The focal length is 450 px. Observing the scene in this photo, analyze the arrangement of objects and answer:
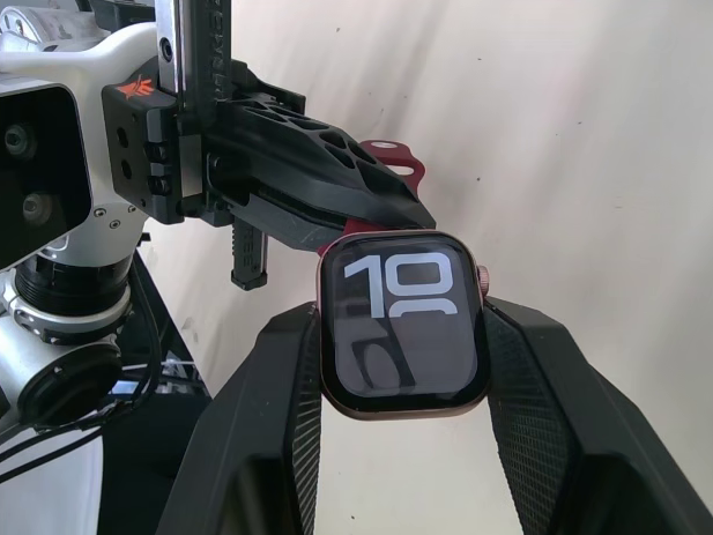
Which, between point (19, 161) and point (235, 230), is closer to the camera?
point (19, 161)

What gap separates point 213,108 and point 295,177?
3.8 cm

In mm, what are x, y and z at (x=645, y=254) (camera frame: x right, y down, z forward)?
(87, -4, 137)

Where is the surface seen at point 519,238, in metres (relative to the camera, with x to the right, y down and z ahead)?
(0.061, -0.011, 0.170)

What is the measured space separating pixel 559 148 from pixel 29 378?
28.5 centimetres

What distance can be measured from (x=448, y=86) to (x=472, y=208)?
2.50 inches

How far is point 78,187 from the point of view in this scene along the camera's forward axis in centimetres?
12.9

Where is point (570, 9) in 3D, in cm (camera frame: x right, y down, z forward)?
(8.0, -9.7, 16.8)

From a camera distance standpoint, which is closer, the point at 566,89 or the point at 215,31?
the point at 215,31

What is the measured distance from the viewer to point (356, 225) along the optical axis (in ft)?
0.372

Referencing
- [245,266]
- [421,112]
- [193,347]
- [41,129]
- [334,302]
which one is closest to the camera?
[334,302]

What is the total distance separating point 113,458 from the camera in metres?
0.587

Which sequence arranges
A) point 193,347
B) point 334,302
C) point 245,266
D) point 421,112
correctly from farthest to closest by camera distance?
1. point 193,347
2. point 421,112
3. point 245,266
4. point 334,302

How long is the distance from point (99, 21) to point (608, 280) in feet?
0.655

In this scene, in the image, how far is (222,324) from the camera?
351mm

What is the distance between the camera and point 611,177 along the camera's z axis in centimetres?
14.7

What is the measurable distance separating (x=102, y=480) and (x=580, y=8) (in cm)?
66.9

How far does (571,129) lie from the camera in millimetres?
160

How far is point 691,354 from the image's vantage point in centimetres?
12.4

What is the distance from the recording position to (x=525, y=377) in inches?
2.86

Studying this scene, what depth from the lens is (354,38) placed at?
10.83 inches

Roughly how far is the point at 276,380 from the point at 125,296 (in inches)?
9.34

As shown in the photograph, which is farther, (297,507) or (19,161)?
(19,161)
